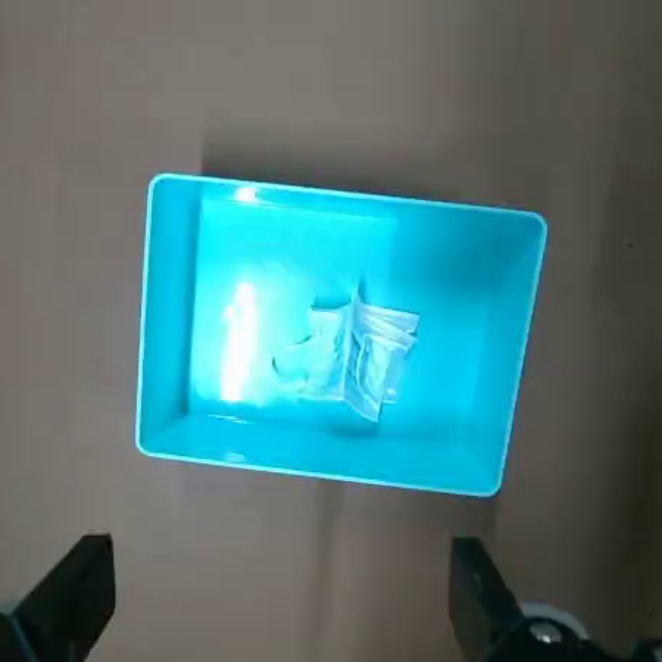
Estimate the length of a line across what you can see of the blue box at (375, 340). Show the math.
Actual size: about 32.8 cm
Opposite edges: (142, 315), (523, 356)
Size in pixels = sqrt((523 - 142)^2 + (356 - 315)^2) = 383 px
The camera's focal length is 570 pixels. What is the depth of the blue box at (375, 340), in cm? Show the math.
Depth = focal length * actual size / size in pixels = 570 * 32.8 / 383 = 48.8 cm
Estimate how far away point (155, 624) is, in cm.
64.7
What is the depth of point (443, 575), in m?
0.62
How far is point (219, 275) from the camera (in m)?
0.57
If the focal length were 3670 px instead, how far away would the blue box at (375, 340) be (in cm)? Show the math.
Depth = focal length * actual size / size in pixels = 3670 * 32.8 / 383 = 314.3 cm
